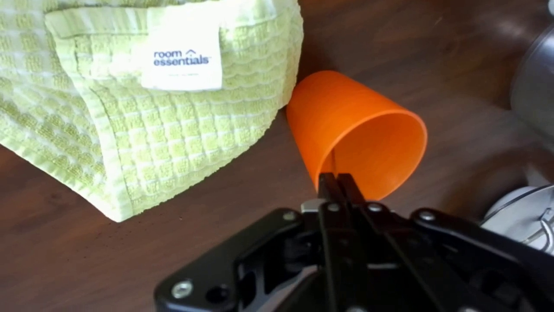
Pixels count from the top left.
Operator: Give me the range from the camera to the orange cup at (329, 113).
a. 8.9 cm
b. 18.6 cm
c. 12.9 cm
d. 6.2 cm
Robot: b
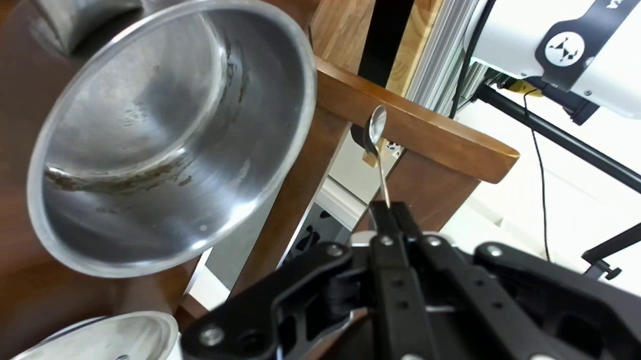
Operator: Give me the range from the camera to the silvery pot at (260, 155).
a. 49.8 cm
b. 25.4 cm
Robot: b
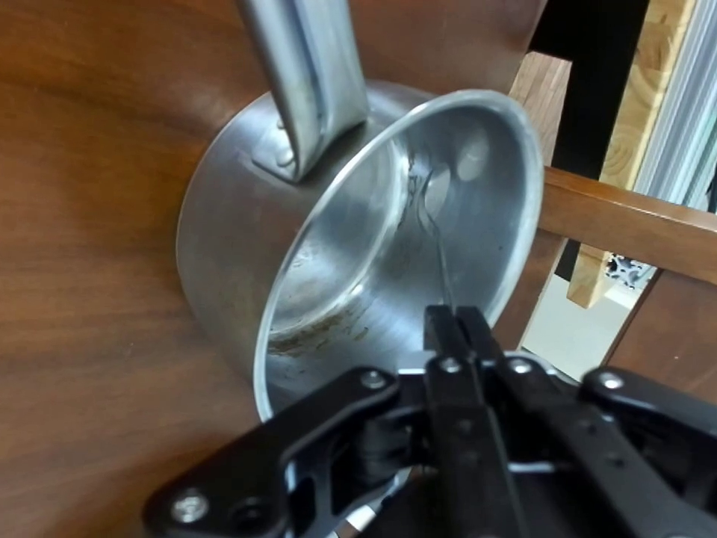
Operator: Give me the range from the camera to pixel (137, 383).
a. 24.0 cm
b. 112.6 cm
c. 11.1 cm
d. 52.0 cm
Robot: a
